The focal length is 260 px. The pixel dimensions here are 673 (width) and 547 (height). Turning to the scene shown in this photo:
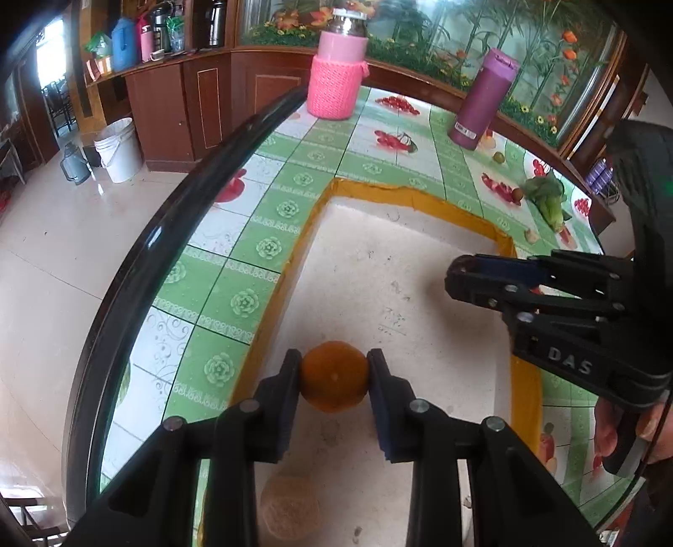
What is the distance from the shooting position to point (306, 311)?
0.181m

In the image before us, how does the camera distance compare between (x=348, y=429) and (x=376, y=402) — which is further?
(x=348, y=429)

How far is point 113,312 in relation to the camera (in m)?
0.143

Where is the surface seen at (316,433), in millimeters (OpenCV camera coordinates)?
(-10, 89, 142)

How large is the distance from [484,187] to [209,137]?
138.5cm

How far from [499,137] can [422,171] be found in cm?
34.1

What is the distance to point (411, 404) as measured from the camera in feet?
0.247

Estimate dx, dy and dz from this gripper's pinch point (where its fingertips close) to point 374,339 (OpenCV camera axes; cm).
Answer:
(3.0, 0.1, 5.0)

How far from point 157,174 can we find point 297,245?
165.9cm

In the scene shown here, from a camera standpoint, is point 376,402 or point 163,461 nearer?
point 163,461

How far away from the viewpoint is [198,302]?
0.169 metres

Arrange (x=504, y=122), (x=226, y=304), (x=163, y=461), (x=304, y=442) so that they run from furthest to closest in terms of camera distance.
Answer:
(x=504, y=122), (x=226, y=304), (x=304, y=442), (x=163, y=461)

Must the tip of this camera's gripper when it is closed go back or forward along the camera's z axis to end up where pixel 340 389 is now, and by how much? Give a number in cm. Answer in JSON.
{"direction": "back", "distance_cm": 3.1}

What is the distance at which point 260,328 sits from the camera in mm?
130

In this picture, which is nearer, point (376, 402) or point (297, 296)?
point (376, 402)

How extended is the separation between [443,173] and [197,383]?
37.3cm

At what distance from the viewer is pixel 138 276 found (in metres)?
0.161

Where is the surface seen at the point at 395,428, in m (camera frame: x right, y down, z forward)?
(0.019, 0.042, 0.069)

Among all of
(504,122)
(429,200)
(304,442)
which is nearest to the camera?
(304,442)

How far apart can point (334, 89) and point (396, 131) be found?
0.124 m

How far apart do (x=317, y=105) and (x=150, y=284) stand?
33.4cm

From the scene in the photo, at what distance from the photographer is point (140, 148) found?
3.709ft

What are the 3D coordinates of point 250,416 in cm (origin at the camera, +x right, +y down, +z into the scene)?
(-2.5, 3.9, 6.9)

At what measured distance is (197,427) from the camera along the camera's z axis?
6.7 centimetres

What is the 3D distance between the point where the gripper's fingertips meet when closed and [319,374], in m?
0.029

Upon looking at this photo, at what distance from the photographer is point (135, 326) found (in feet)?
0.483

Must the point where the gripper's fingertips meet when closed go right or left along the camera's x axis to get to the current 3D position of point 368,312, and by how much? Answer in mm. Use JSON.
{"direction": "right", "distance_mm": 27}
